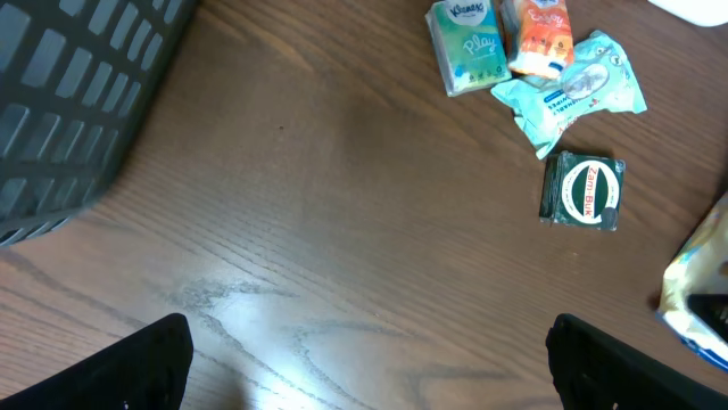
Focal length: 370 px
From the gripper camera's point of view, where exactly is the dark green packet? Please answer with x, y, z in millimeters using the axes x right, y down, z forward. (189, -22, 322)
